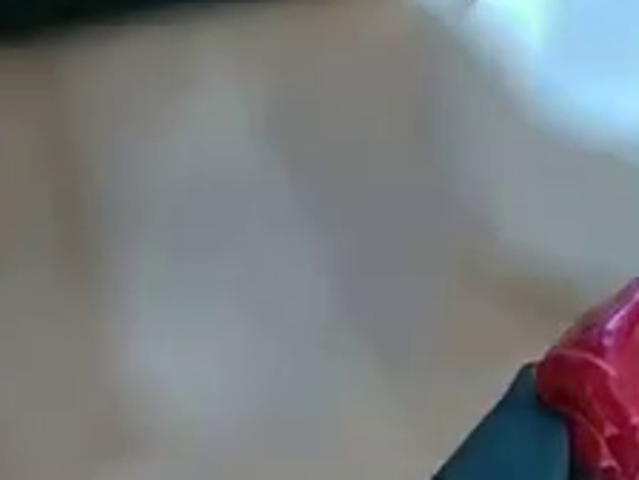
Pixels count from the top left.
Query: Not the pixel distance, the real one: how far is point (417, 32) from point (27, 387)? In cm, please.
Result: 16.7 cm
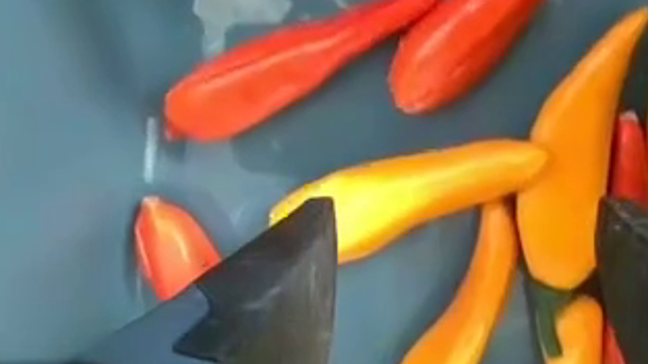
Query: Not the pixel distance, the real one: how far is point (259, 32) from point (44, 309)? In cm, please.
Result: 6.2 cm
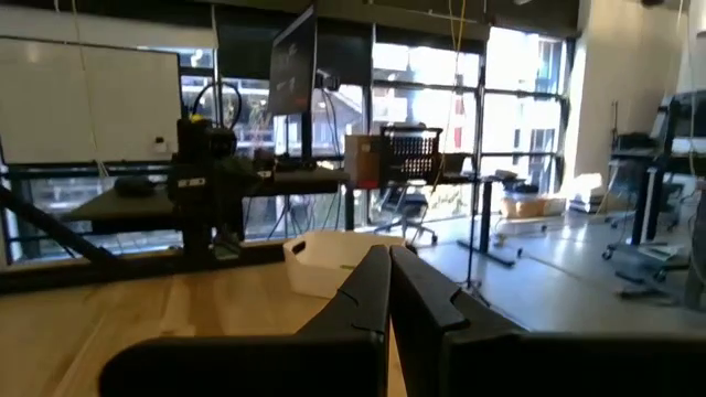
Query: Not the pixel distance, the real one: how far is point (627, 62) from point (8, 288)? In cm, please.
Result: 602.6 cm
